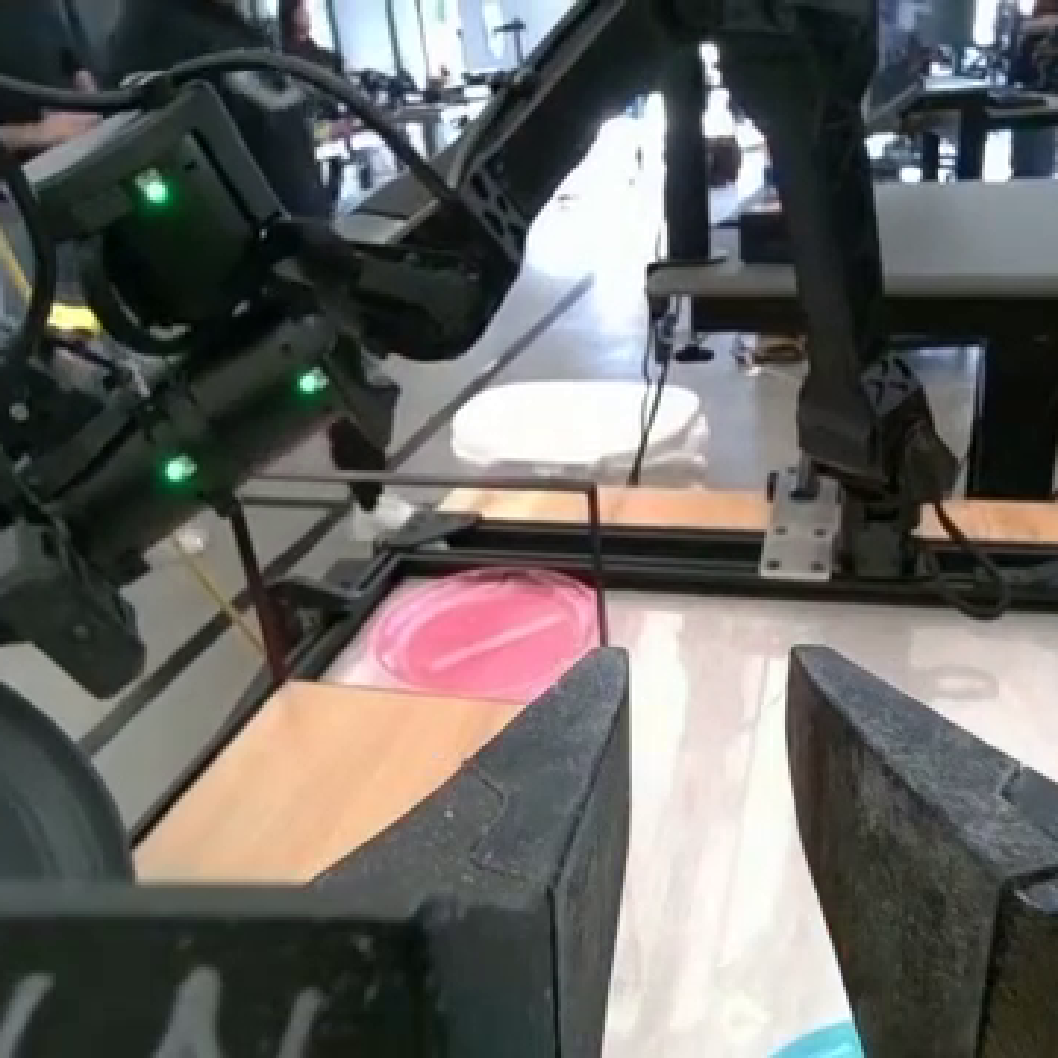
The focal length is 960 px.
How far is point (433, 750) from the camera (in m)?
0.501
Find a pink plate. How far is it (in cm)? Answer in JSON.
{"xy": [480, 633], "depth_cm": 67.6}
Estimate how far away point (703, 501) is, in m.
0.812
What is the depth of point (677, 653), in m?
0.638
